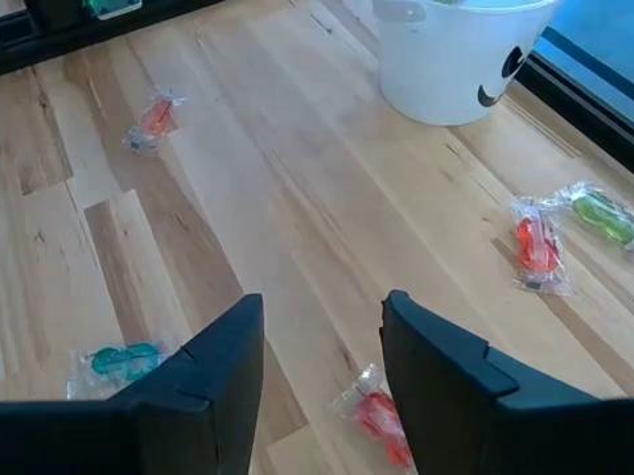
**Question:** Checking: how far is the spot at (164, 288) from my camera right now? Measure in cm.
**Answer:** 30.3 cm

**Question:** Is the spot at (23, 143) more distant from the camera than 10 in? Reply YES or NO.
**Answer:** YES

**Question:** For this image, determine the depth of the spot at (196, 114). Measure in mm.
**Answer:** 396 mm

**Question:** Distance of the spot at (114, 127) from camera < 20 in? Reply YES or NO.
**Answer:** YES

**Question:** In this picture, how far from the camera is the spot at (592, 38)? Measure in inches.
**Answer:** 75.0 in

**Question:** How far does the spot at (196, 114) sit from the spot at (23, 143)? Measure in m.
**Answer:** 0.163 m

